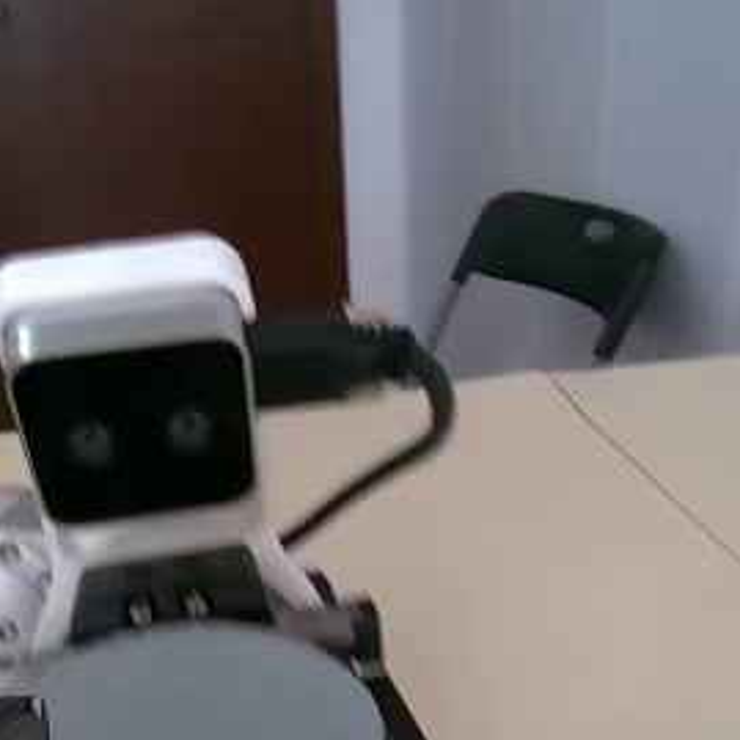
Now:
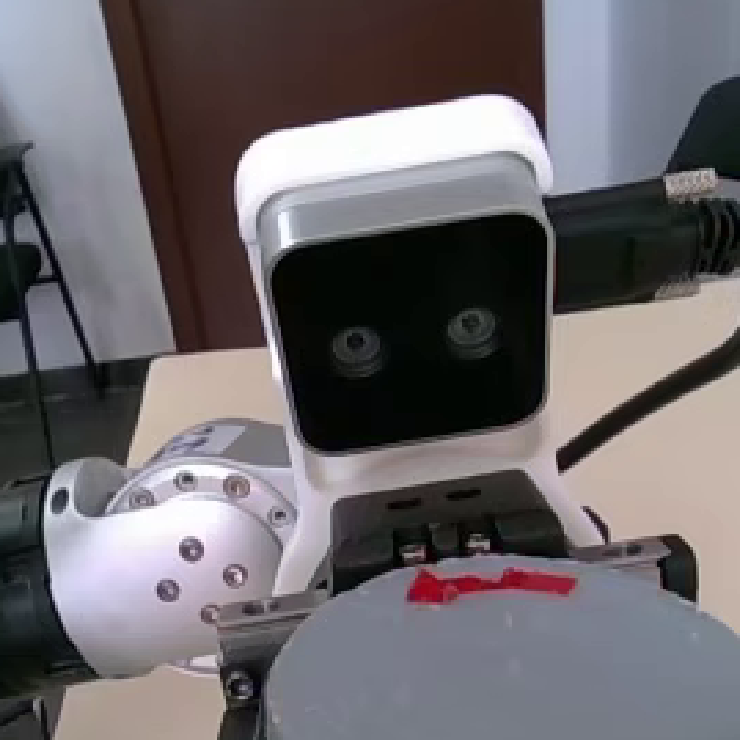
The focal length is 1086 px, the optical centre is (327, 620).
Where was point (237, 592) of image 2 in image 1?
[7, 647]
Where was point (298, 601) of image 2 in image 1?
[47, 655]
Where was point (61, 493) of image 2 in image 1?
out of view
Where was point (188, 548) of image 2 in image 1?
out of view
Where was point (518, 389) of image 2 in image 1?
[243, 469]
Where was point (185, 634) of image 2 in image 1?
out of view
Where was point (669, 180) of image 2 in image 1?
[367, 299]
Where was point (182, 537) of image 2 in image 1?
out of view
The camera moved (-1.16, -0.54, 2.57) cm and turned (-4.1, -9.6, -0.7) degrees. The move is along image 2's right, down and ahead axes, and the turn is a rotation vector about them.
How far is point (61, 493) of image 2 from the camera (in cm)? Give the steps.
In image 1: out of view, so can't triangulate
Depth ≈ 25.9 cm
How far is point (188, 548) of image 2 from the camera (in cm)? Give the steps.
In image 1: out of view, so can't triangulate
Depth ≈ 24.9 cm
